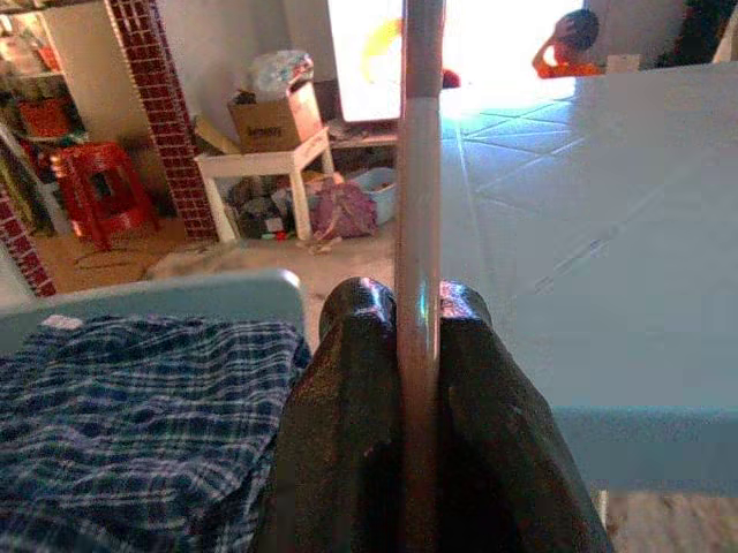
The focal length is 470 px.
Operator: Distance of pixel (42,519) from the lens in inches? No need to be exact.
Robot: 9
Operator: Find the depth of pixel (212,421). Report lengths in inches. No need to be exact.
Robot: 12
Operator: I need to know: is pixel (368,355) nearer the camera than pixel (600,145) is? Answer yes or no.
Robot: yes
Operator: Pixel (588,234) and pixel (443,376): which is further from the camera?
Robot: pixel (588,234)
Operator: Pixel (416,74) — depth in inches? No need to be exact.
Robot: 3
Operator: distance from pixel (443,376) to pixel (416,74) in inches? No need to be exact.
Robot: 2
